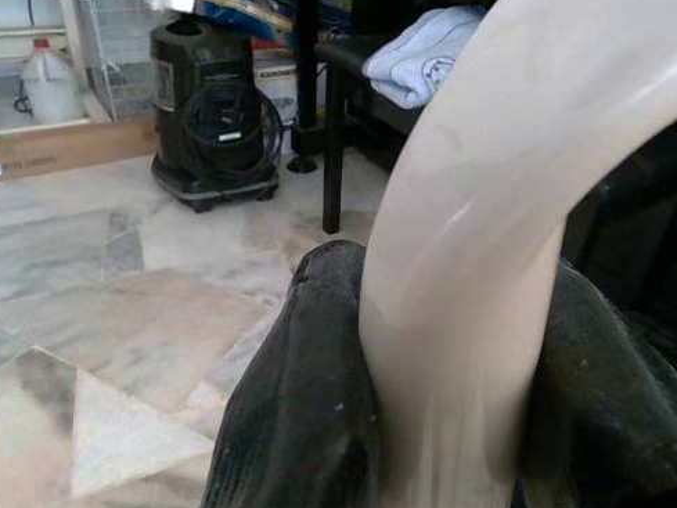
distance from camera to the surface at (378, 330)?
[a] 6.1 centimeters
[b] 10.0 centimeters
a
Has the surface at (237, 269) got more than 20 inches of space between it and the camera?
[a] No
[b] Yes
b
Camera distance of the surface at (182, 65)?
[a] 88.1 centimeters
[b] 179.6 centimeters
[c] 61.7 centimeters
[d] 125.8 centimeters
d
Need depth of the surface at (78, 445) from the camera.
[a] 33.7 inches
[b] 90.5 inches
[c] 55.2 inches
a
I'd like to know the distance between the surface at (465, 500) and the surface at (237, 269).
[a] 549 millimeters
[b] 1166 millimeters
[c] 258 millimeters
b
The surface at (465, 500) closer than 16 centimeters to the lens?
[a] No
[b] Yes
b
